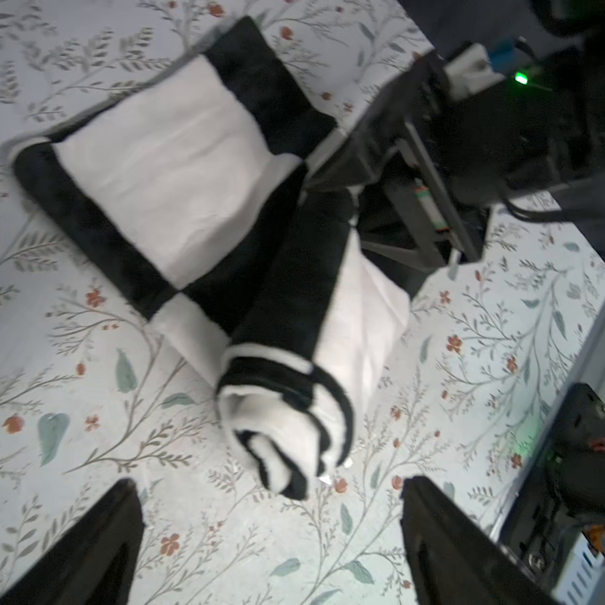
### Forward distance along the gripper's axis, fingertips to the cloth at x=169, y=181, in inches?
Close to 9.0 in.

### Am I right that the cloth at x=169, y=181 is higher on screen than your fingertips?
Yes.

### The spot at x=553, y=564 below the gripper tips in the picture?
Yes.

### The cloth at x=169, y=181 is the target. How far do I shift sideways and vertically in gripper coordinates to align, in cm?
Move the gripper 8.0 cm left and 4.4 cm up.

